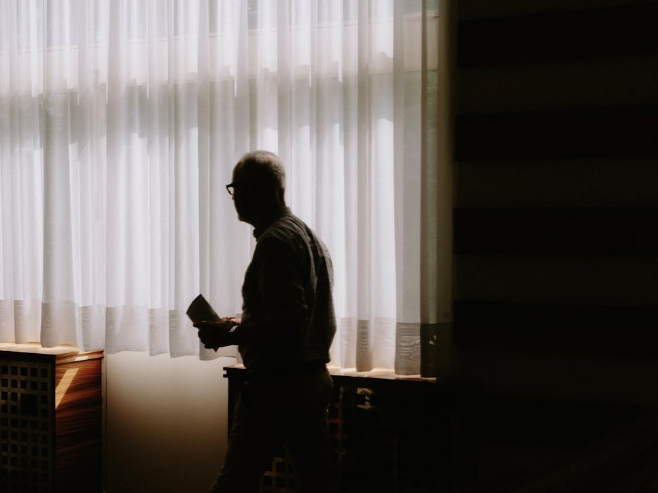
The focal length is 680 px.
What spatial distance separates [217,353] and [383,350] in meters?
0.66

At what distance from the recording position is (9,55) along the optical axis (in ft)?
9.98

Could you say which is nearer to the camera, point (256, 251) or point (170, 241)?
point (256, 251)

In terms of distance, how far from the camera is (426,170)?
2.39m

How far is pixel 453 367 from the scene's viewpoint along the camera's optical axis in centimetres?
237

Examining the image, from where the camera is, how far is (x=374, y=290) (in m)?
2.48

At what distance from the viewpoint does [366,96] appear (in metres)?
2.49

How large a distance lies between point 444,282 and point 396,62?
800mm

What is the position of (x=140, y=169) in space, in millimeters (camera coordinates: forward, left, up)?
(2889, 796, 326)

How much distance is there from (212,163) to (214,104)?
0.78 ft

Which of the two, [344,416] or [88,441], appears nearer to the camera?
[344,416]

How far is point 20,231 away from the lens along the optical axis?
3.05 metres

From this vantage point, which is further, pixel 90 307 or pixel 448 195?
pixel 90 307

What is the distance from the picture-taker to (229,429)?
102 inches

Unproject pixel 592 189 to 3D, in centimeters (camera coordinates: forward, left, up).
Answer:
(225, -88, 19)

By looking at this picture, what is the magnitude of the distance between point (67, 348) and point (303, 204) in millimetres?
1261

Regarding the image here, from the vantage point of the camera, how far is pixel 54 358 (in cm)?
279

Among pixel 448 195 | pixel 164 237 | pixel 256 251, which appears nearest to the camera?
pixel 256 251

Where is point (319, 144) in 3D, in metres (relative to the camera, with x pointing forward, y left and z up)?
(2.55, 0.04, 0.38)

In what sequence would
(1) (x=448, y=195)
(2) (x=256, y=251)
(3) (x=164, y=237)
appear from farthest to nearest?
(3) (x=164, y=237), (1) (x=448, y=195), (2) (x=256, y=251)

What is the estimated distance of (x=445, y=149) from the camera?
93.3 inches

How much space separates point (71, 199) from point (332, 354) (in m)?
1.34

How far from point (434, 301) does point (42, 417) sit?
5.58ft
